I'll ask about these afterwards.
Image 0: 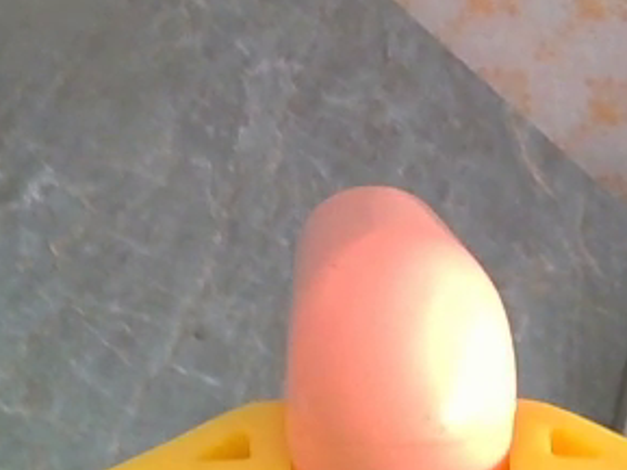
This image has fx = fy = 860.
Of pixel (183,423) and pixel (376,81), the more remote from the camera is pixel (376,81).
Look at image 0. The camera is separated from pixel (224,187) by 18.6 inches.
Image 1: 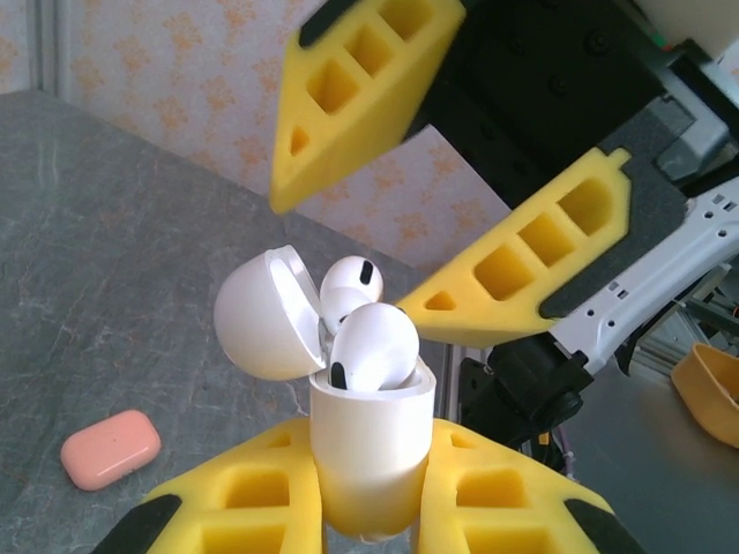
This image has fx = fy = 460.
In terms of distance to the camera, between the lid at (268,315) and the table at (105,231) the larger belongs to the table.
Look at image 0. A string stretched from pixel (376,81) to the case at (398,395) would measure 21.2 inches.
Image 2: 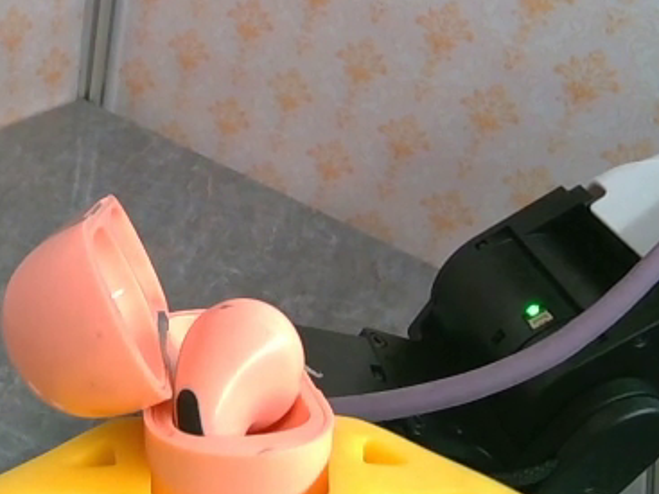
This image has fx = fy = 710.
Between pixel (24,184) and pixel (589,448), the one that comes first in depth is pixel (589,448).
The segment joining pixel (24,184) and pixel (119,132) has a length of 6.6 inches.
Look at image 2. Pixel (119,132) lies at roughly 32.1 inches from the camera.
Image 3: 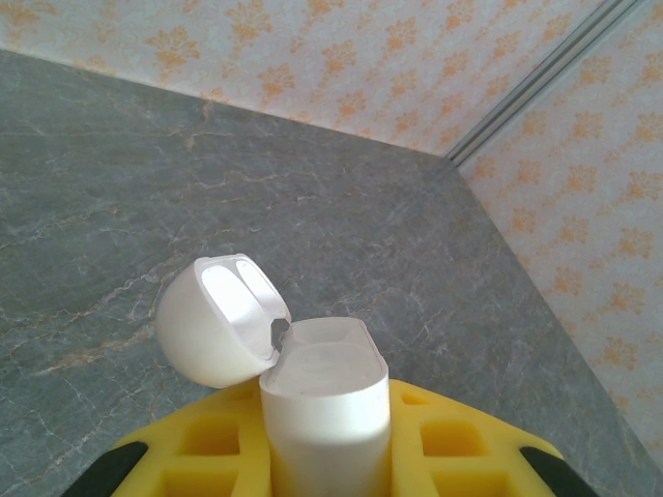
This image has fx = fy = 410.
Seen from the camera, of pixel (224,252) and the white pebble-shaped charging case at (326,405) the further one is pixel (224,252).
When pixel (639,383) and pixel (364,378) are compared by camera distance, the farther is pixel (639,383).
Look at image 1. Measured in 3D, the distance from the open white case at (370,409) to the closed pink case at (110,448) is 12.8 inches.
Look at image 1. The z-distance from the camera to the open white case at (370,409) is 2.6 inches.
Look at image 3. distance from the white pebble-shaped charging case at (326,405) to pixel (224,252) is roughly 13.3 inches
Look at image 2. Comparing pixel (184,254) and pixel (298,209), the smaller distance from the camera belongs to pixel (184,254).
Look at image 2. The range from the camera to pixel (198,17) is 32.1 inches.
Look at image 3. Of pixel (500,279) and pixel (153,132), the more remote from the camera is pixel (500,279).
